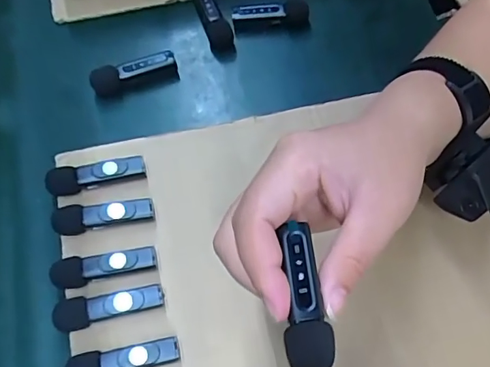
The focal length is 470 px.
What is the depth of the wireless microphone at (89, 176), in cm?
32.5
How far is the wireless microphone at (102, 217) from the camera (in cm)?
31.3
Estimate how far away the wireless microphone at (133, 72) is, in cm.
36.6
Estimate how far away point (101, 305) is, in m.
0.282
